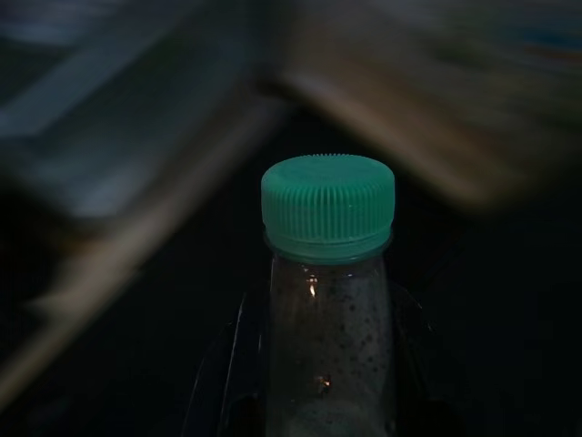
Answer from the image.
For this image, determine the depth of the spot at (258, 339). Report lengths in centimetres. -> around 8.1 centimetres
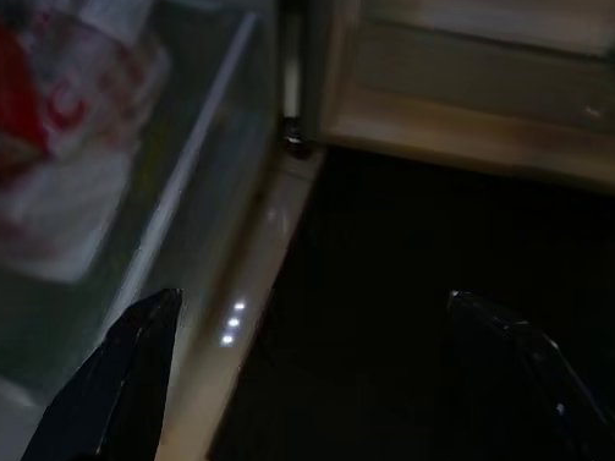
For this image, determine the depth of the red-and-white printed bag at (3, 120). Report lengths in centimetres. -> around 35.8 centimetres
